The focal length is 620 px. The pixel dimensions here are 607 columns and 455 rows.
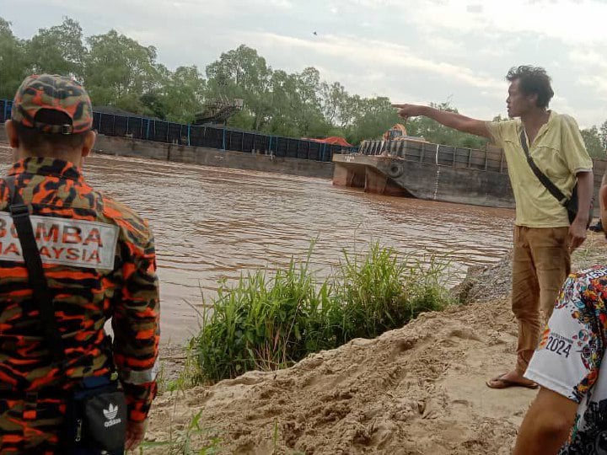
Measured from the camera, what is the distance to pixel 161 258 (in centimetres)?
814

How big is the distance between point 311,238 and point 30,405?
939 centimetres

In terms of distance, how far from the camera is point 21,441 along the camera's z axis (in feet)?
5.03

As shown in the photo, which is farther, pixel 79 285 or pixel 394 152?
pixel 394 152

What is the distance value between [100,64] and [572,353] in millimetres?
67189

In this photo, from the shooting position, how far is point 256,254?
9.02m

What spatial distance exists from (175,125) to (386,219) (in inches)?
1133

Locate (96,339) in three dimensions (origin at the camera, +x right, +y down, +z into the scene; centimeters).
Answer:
(-55, 30, 166)

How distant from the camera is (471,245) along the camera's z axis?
12214 millimetres

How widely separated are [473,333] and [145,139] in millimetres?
38159

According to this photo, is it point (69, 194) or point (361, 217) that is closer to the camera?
point (69, 194)

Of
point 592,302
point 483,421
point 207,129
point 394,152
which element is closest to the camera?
point 592,302

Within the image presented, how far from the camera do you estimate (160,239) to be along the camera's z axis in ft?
31.1

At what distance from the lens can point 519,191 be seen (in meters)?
3.41

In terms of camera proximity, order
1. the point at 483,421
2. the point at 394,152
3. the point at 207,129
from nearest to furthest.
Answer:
the point at 483,421, the point at 394,152, the point at 207,129

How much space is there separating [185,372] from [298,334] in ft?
3.03

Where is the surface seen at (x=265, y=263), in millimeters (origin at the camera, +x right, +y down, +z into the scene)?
(-507, 484, 8373)

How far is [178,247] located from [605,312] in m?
8.12

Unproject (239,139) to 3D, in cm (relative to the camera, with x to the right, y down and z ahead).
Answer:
(-450, -623, 4377)

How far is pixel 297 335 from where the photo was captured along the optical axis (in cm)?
489

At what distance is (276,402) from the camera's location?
350 centimetres

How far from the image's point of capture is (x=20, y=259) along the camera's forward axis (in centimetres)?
151

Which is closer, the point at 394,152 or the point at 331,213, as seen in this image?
the point at 331,213
